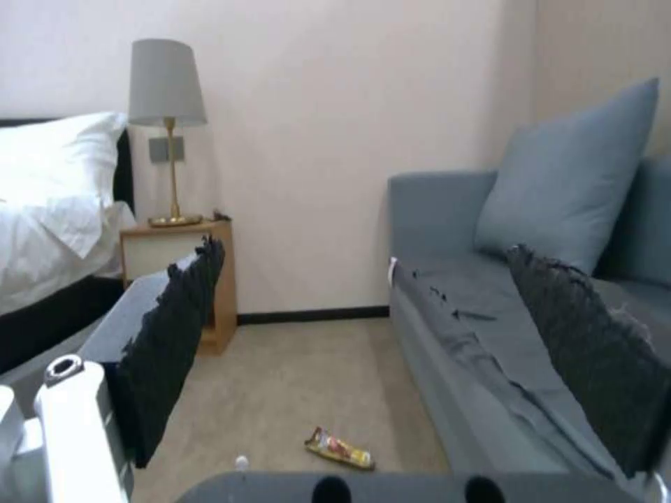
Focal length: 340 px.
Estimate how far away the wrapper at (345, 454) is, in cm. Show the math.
Actual size ≈ 20.1 cm
Edge pixels: (310, 436), (373, 469)
Size in the image = √((373 − 310)² + (469 − 436)²) = 71 px
Distance = focal length × actual size ÷ size in the image = 340 × 20.1 ÷ 71 = 96.3 cm
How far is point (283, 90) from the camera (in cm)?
172.5
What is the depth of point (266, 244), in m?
1.80
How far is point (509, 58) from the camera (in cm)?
172.7
